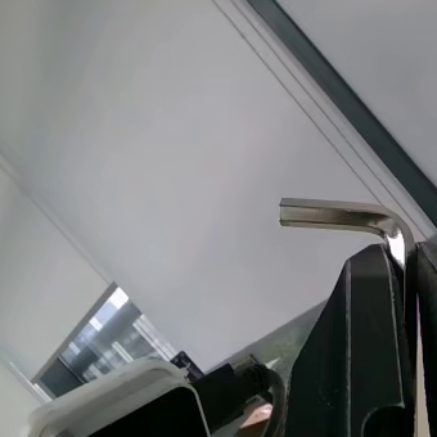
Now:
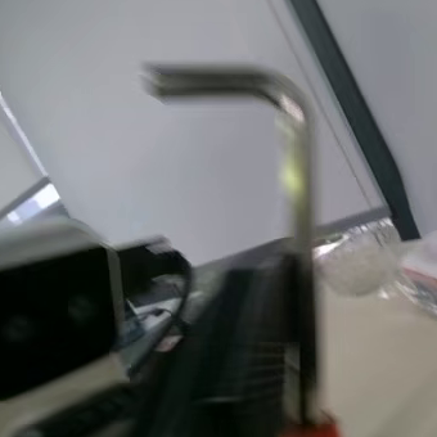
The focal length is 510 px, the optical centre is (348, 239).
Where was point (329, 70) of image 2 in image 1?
[351, 116]
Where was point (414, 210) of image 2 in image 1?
out of view
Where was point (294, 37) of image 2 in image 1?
[311, 95]
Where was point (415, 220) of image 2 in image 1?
out of view
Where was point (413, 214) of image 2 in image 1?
out of view
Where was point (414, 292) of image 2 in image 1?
out of view
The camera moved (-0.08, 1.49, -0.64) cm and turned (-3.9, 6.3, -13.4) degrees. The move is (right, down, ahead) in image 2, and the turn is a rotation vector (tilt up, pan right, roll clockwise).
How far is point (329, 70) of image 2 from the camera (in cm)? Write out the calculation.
Same point in image 1: (351, 116)
Lens distortion: small
Corrected for the turn = (351, 116) rotated by (3.9, -6.3, 13.4) degrees = (328, 76)
Parallax in y = 76 − 70 = 6 px, too small to triangulate
Depth by eye ≈ 103.1 cm
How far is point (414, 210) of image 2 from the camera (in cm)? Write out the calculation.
Same point in image 1: out of view, so can't triangulate
Depth by eye ≈ 104.3 cm
